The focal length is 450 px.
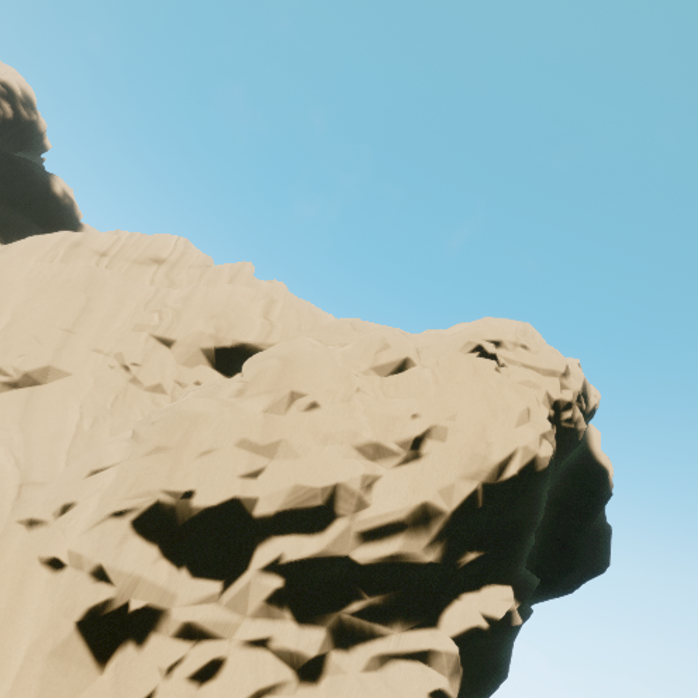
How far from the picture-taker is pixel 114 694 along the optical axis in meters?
9.52

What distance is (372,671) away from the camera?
10958 mm

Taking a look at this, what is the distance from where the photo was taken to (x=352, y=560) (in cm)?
1132

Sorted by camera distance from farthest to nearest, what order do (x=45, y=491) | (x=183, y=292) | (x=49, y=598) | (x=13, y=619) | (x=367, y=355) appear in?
(x=183, y=292) → (x=367, y=355) → (x=45, y=491) → (x=49, y=598) → (x=13, y=619)

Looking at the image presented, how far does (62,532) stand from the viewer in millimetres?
10847

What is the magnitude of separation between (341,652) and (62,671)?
5976 millimetres

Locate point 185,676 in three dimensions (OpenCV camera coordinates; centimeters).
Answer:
(-364, 729, 1009)

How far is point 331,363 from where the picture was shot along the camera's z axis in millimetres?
14730

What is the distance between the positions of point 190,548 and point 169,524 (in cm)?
84

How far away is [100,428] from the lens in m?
15.8

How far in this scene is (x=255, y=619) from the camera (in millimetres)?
10927

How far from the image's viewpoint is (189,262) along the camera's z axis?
3007 centimetres

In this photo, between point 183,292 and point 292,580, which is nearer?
point 292,580

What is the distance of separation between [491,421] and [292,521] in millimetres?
6326

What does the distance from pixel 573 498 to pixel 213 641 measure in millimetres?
16257

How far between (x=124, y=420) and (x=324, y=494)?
29.9 feet

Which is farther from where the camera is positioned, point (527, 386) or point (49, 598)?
point (527, 386)

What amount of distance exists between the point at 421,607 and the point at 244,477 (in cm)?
566

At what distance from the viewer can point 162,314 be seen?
70.4 feet

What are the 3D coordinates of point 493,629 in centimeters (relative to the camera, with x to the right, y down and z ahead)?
(374, 727, 1159)

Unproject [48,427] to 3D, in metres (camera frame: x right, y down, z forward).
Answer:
(-10.01, 2.61, 15.19)

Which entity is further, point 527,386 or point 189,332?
point 189,332

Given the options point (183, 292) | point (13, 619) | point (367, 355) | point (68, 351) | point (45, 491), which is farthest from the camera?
point (183, 292)
